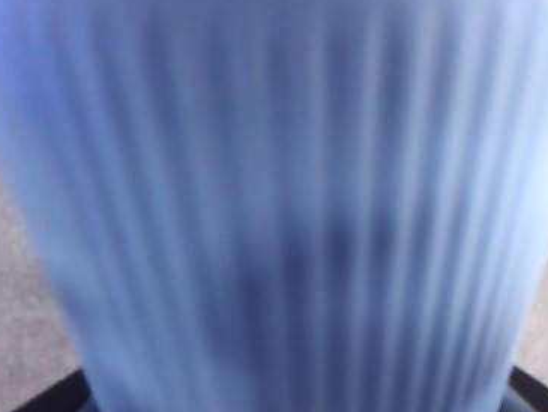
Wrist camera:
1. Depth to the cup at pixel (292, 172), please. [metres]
0.065 metres or so.
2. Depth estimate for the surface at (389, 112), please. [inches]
Maybe 2.6 inches.
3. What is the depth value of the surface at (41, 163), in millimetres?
Somewhere near 76 millimetres.
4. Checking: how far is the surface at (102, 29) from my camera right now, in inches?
I'd estimate 2.6 inches.
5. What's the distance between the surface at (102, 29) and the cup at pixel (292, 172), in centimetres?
2.2 centimetres or so.
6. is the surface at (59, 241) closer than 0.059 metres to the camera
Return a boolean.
False
